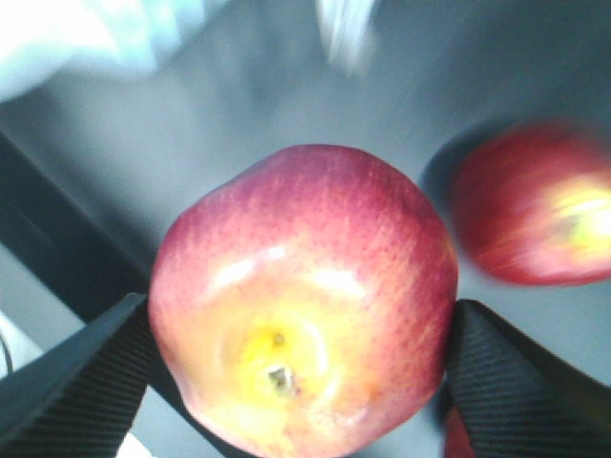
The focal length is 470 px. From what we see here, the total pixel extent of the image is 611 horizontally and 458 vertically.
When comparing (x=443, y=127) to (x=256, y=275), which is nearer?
(x=256, y=275)

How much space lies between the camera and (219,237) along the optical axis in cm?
10.3

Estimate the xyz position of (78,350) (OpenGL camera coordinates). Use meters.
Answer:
(-0.042, -0.025, -0.088)

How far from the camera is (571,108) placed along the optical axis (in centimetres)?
25.0

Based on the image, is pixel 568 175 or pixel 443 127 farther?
pixel 443 127

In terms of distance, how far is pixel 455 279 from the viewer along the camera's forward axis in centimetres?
12.4

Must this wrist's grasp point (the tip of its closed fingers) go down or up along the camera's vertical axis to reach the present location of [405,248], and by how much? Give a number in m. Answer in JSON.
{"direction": "up", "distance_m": 0.022}

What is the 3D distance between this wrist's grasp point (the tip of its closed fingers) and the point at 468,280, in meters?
0.169

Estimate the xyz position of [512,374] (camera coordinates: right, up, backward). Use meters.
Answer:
(0.039, -0.031, -0.092)

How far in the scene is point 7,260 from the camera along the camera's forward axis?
206 millimetres

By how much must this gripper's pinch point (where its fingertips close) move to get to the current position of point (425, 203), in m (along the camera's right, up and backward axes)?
(0.030, 0.033, -0.001)

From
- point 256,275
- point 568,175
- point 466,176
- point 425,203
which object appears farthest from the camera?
point 466,176

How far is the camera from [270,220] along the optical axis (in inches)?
4.01

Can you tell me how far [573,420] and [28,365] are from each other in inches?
3.53

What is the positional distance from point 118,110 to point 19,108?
0.052 meters

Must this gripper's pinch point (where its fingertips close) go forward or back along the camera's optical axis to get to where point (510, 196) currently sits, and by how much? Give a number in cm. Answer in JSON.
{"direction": "forward", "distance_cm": 8.0}

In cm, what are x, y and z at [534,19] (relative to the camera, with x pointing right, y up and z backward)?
(11.4, 9.8, -24.3)

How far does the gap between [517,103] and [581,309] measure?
0.392 feet

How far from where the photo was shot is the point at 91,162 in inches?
10.25

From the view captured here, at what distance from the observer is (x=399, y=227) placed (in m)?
0.108

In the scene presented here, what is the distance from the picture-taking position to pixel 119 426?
0.101 meters

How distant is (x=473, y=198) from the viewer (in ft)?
0.719

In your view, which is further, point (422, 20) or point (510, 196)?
point (422, 20)

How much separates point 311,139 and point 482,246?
103 mm

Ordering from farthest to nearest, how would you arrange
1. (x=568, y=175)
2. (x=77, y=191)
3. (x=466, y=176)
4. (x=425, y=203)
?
(x=77, y=191)
(x=466, y=176)
(x=568, y=175)
(x=425, y=203)

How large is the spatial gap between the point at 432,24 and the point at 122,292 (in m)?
0.212
